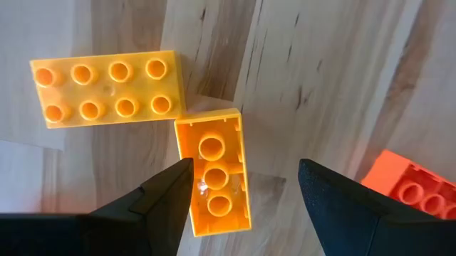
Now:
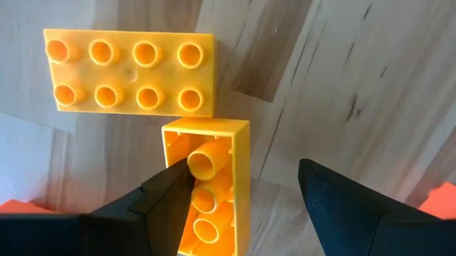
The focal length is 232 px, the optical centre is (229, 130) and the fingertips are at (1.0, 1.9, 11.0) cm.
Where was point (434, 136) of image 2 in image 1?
[369, 113]
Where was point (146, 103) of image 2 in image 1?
[124, 112]
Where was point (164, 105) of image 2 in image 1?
[140, 112]
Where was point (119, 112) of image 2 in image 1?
[102, 122]
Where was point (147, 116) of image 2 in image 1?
[127, 124]
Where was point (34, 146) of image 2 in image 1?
[27, 166]
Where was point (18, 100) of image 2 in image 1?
[9, 126]
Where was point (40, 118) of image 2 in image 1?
[31, 139]
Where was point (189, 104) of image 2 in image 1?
[161, 108]
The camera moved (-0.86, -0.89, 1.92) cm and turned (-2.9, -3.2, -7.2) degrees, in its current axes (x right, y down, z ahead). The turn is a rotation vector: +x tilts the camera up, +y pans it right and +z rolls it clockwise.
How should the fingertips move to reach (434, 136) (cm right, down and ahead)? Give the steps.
Match in image 1: (369, 113)
Lens distortion: small
With the camera's turn undone = (369, 113) rotated by (2.9, 3.2, 7.2) degrees = (390, 120)
Disparity in x = 390 - 434 = -44 px
Pixels from centre = 390 - 229 = 161 px
Depth = (focal length × move right - pixels from centre × move ahead) / disparity = (232 × (-0.86) - 161 × 1.92) / (-44) = (-199.52 - 309.12) / (-44) = -508.64 / (-44) = 11.6 cm
Right of the camera ≈ 10.4 cm
Down from the camera ≈ 0.3 cm
From the fingertips = (right, down, depth) - fingertips = (10.4, 0.3, 11.6) - (1.0, 1.9, 11.0) = (9.4, -1.6, 0.6) cm
Between the fingers? no
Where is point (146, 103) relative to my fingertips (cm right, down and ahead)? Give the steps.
Match in image 1: (124, 112)
Lens distortion: small
With the camera's turn undone = (124, 112) rotated by (2.9, 3.2, 7.2) degrees = (142, 89)
Disparity in y = 89 - 103 = -14 px
Pixels from centre = 89 - 130 = -41 px
Depth = (focal length × move down - pixels from centre × move ahead) / disparity = (232 × (-0.89) - (-41) × 1.92) / (-14) = (-206.48 - (-78.72)) / (-14) = -127.76 / (-14) = 9.1 cm
Right of the camera = (x - centre x) × depth / focal length = (146 - 229) × 9.1 / 232 = -3.3 cm
Down from the camera = (y - centre y) × depth / focal length = (103 - 130) × 9.1 / 232 = -1.1 cm
From the fingertips = (right, down, depth) - fingertips = (-3.3, -1.1, 9.1) - (1.0, 1.9, 11.0) = (-4.3, -3.0, -1.9) cm
Between the fingers? no
